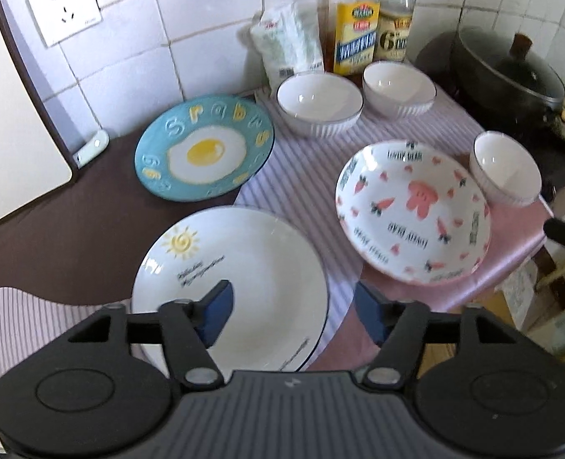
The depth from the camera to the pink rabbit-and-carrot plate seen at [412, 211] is 35 centimeters.
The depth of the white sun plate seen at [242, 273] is 32 centimeters.
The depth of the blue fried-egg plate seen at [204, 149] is 41 centimeters.
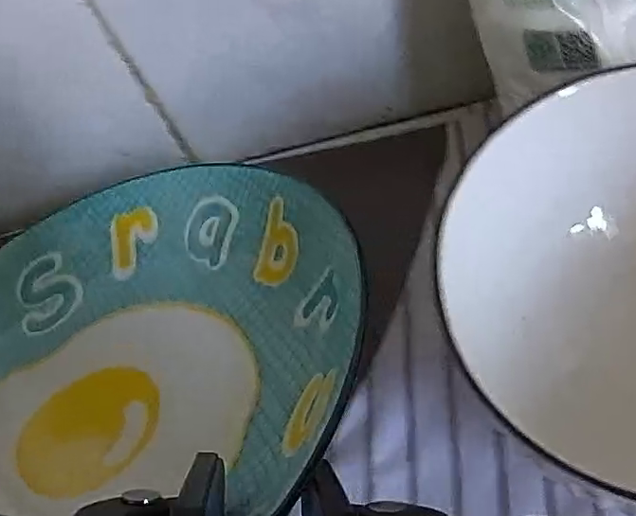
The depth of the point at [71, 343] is 22 centimeters.
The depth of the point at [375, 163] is 27 centimeters.
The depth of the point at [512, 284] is 16 centimeters.
